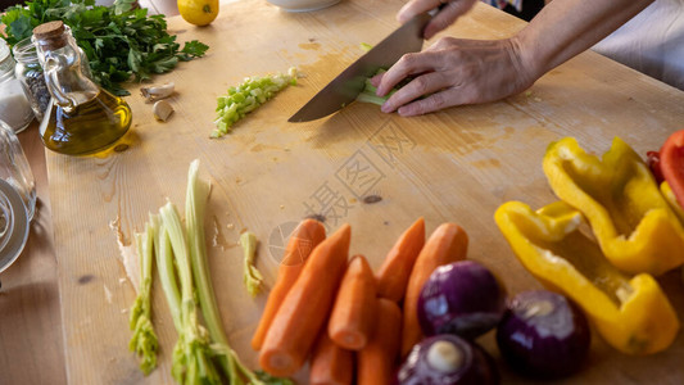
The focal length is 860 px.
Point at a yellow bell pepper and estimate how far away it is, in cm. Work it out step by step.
Location: (589, 276)
Edges: (503, 204), (669, 344)
Span in pixels = √((669 − 503)² + (344 − 204)²) = 217 px
True span ≈ 16.5 cm
Depth = focal length × true span ÷ span in pixels = 860 × 16.5 ÷ 217 = 65.4 cm
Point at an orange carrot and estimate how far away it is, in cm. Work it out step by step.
Location: (306, 307)
Edges: (272, 375), (348, 225)
Span in pixels = √((348 − 272)² + (375 − 225)²) = 168 px
True span ≈ 12.8 cm
Depth = focal length × true span ÷ span in pixels = 860 × 12.8 ÷ 168 = 65.5 cm
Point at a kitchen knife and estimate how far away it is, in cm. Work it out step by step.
Location: (363, 71)
Edges: (288, 121), (430, 17)
Span in pixels = √((430 − 288)² + (121 − 17)²) = 176 px
True span ≈ 20.3 cm
Depth = focal length × true span ÷ span in pixels = 860 × 20.3 ÷ 176 = 99.2 cm
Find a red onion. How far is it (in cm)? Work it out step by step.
Location: (543, 335)
Edges: (503, 316), (585, 354)
Span in pixels = √((585 − 503)² + (354 − 316)²) = 90 px
True span ≈ 6.4 cm
Depth = focal length × true span ÷ span in pixels = 860 × 6.4 ÷ 90 = 61.2 cm
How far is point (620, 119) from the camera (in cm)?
88.4
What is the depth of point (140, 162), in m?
0.937
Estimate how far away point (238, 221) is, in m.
0.825
